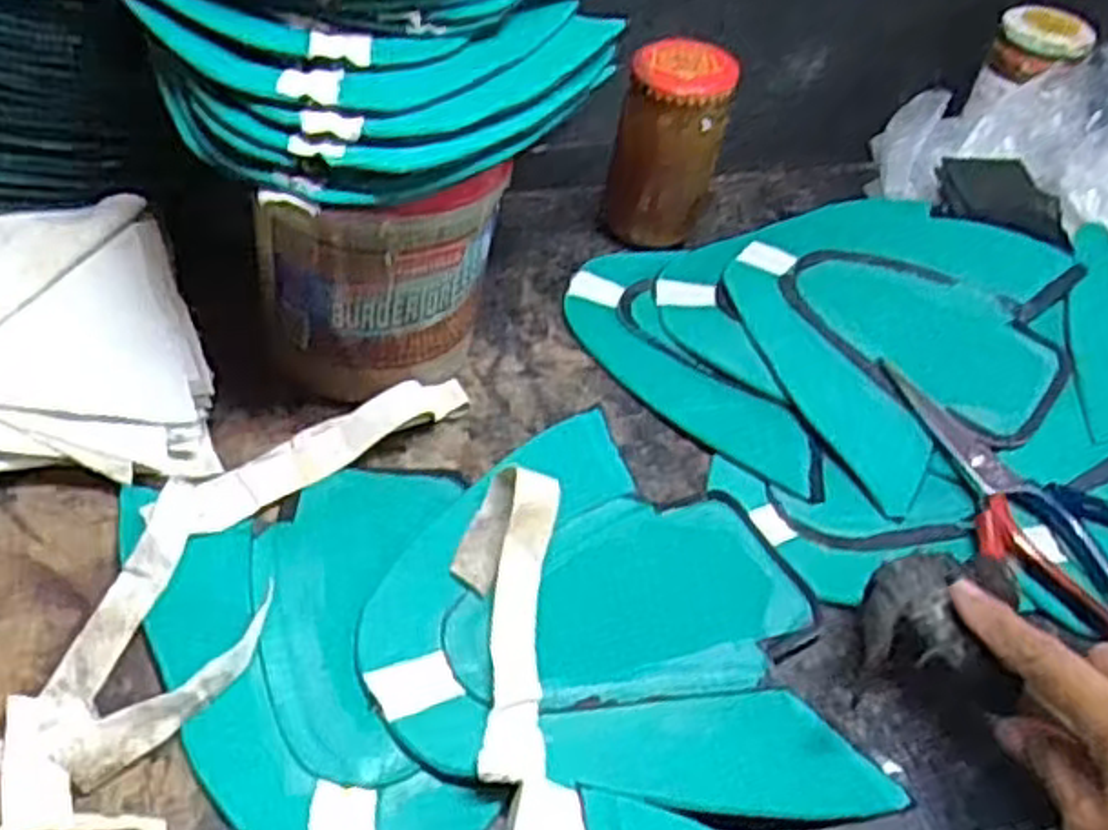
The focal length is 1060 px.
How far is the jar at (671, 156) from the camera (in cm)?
62.9
